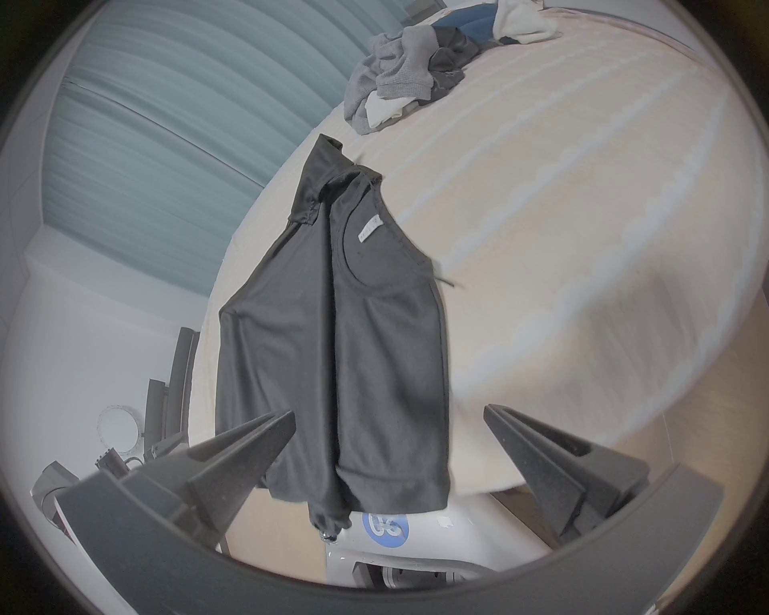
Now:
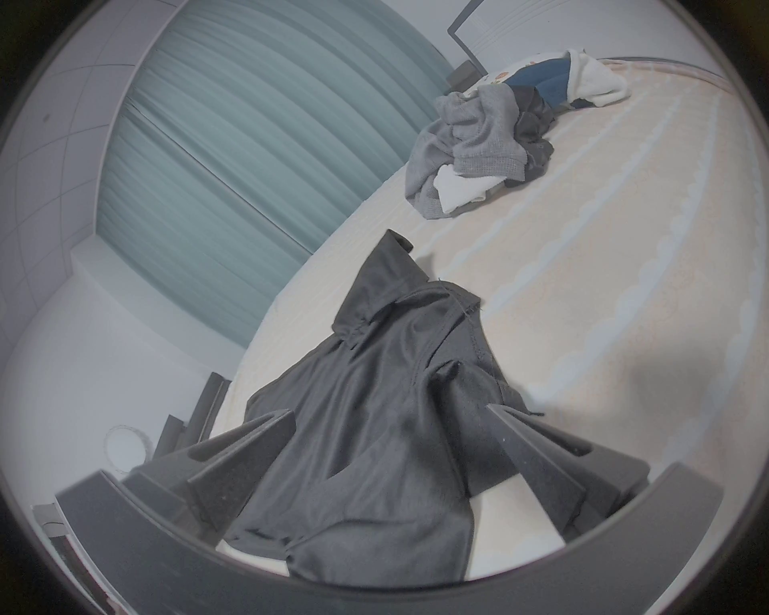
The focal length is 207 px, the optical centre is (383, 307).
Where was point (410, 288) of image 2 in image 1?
[340, 171]
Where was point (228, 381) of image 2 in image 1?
[199, 331]
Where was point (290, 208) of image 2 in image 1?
[239, 144]
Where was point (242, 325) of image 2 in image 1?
[204, 274]
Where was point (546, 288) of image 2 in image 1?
[420, 160]
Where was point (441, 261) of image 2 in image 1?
[366, 158]
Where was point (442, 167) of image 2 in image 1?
[371, 93]
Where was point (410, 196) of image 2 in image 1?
[348, 118]
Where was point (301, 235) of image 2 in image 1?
[252, 170]
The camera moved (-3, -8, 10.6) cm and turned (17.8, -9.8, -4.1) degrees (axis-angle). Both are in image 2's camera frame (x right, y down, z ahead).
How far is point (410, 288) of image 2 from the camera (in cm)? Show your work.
In image 1: (340, 171)
Lens distortion: too large to triangulate
Depth by eye ≈ 20.3 cm
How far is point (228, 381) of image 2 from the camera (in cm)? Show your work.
In image 1: (199, 331)
Lens distortion: too large to triangulate
Depth by eye ≈ 192.3 cm
